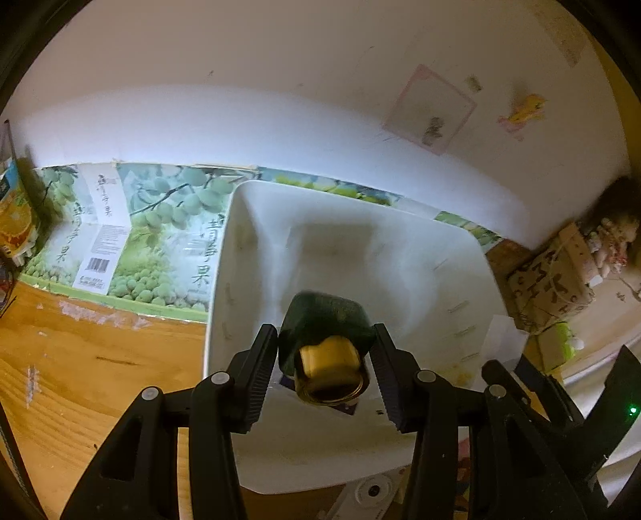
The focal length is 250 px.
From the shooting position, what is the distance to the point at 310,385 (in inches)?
3.45

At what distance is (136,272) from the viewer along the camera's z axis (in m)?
0.21

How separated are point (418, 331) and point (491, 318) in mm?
99

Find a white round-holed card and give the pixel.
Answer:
(369, 492)

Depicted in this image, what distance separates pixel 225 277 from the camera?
187 millimetres

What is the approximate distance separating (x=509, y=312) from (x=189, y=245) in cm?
55.4

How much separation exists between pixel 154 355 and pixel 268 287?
0.456 ft

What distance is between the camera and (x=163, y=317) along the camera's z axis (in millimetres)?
200

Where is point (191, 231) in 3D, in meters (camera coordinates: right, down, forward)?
(-0.150, -0.042, 0.255)

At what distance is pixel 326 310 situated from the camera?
0.10 meters

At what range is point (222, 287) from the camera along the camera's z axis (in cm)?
17.3

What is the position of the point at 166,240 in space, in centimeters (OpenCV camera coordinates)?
(-17.9, -3.1, 24.3)

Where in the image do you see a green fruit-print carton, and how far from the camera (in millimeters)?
[119,239], 220 millimeters

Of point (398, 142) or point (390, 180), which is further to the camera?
point (390, 180)

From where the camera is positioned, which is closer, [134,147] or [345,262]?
[134,147]

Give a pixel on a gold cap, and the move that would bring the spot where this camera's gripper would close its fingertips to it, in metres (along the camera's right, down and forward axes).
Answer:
(329, 352), offset (0.003, -0.002, -0.040)

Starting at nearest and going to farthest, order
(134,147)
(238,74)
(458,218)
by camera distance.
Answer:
(238,74) → (134,147) → (458,218)

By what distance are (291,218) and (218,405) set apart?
0.696ft

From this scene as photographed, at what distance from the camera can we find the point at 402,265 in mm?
332

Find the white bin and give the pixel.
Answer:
[224,256]

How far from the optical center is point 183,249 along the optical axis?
246mm
